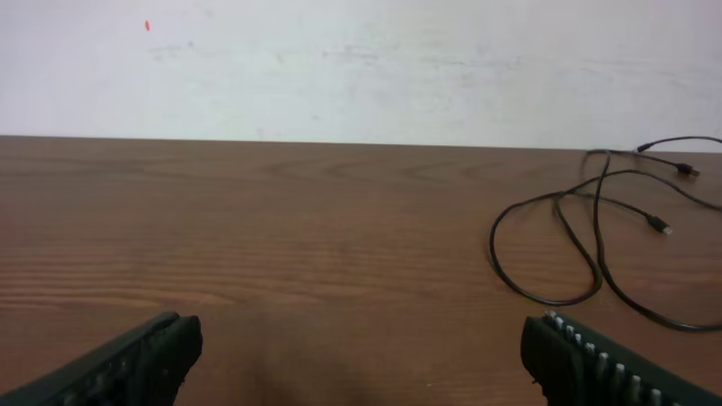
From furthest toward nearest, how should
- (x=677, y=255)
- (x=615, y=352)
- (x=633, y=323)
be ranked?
(x=677, y=255) > (x=633, y=323) > (x=615, y=352)

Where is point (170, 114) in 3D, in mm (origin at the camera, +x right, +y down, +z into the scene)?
(-293, -136, 553)

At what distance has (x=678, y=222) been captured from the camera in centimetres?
47.4

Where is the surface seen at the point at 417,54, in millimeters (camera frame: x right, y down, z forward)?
(82, -226, 553)

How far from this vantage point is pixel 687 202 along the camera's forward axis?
1.721 feet

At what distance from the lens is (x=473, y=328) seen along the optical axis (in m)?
0.307

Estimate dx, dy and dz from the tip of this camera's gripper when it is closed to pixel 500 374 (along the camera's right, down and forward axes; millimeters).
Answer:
(103, 94, 176)

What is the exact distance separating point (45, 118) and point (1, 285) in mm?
341

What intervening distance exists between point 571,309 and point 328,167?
1.142ft

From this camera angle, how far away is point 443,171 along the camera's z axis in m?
0.550

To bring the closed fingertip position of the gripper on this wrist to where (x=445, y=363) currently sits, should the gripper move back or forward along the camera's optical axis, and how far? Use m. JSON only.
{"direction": "forward", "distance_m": 0.181}

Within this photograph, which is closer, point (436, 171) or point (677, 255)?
point (677, 255)

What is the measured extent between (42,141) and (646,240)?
0.839 metres

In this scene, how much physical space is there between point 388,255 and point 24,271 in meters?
0.333

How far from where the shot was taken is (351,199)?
1.530ft

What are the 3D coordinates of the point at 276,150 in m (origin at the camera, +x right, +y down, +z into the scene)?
(-0.135, -0.083, 0.570)

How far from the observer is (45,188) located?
0.437 meters

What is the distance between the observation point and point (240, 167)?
1.691 ft

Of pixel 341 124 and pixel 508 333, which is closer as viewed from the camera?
pixel 508 333

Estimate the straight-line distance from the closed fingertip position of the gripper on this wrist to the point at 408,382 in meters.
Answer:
0.194

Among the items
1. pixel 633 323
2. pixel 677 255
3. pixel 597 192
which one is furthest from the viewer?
pixel 597 192

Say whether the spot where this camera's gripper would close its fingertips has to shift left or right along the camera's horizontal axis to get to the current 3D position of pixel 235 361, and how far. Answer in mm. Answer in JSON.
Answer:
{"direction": "left", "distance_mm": 93}

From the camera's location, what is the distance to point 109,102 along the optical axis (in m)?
0.533

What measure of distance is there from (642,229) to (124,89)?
2.385 ft

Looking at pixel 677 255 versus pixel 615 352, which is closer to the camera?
pixel 615 352

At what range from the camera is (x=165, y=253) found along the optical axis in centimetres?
35.8

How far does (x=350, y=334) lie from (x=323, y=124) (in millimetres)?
382
